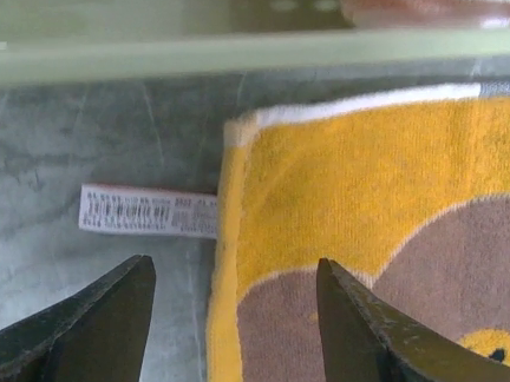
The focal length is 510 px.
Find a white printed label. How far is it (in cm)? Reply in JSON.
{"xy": [148, 211], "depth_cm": 17.6}
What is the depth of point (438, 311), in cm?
22.3
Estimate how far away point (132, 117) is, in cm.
16.7
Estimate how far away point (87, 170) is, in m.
0.17
